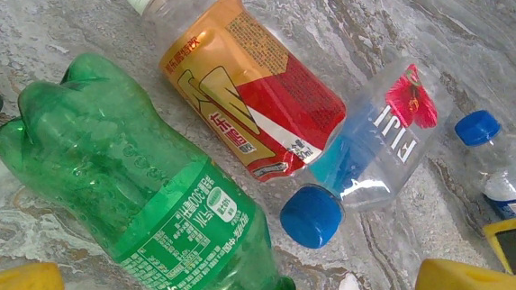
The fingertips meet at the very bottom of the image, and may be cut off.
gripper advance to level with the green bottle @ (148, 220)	3.9 cm.
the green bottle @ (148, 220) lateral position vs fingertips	3.3 cm left.
